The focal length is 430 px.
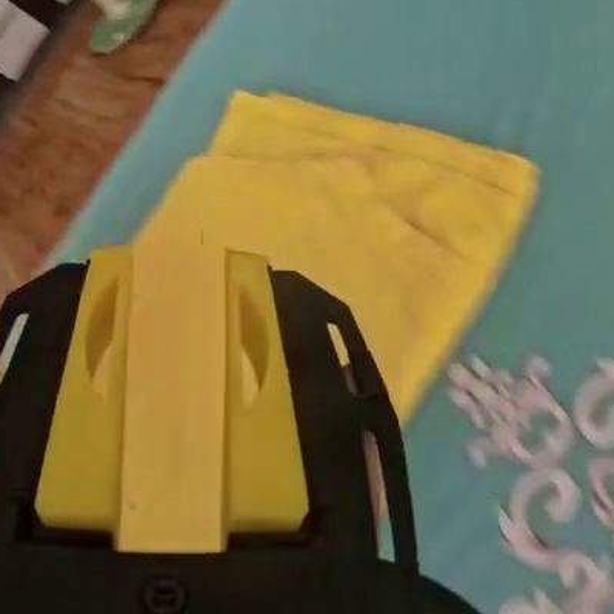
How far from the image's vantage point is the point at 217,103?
41.5 centimetres

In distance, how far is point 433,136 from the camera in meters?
0.316

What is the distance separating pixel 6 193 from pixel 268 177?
2.113 meters

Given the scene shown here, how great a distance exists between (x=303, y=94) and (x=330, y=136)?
0.063 metres

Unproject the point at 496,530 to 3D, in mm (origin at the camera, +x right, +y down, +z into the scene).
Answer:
(121, 129, 239)

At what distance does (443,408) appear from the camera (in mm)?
269

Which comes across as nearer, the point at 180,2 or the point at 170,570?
the point at 170,570

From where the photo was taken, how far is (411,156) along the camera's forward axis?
0.319 m

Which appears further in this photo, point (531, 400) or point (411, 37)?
point (411, 37)

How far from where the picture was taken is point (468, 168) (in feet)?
0.986

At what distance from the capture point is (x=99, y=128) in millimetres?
1594

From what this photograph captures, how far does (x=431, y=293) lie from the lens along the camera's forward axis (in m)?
0.290

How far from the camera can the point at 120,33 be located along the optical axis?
1.602m

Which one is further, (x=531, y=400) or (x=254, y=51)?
(x=254, y=51)

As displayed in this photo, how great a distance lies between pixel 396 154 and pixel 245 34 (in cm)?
25.4

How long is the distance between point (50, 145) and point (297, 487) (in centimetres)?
219.9

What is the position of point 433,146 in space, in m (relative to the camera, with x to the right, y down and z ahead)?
(0.100, -0.114, 0.314)

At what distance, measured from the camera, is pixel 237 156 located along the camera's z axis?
1.242ft

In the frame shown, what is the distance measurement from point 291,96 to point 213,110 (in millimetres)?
91

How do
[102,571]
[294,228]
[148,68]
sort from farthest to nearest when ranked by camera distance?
[148,68], [294,228], [102,571]

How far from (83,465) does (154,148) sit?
0.442 meters

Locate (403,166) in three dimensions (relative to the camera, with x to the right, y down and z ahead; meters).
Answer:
(0.076, -0.101, 0.319)

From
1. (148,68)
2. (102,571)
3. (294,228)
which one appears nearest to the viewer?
(102,571)
